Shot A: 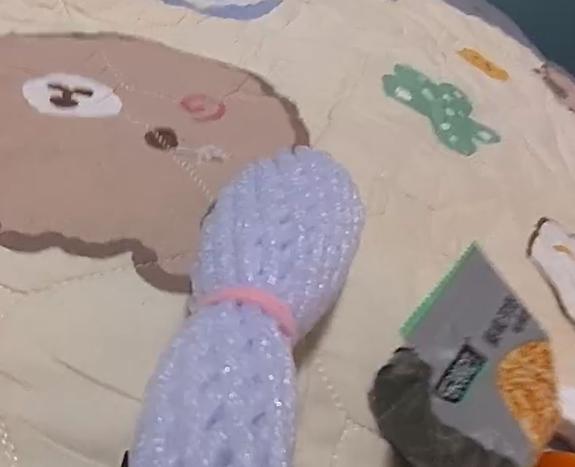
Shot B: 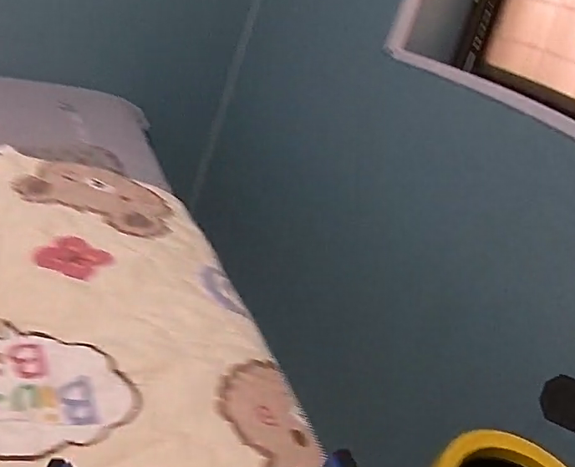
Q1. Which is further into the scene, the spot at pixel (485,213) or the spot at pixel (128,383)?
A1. The spot at pixel (485,213), I'd say.

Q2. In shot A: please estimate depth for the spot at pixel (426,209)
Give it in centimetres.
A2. Maybe 25 centimeters.

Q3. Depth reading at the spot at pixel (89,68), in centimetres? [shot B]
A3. Its depth is about 154 centimeters.

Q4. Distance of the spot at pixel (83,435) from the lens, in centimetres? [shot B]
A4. The camera is 33 centimeters from the spot at pixel (83,435).

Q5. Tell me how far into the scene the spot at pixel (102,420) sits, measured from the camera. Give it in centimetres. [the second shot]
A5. Depth: 35 centimeters.

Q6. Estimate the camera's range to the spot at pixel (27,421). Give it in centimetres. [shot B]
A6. I'd estimate 32 centimeters.

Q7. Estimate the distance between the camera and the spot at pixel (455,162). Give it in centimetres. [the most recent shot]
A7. The depth is 83 centimeters.

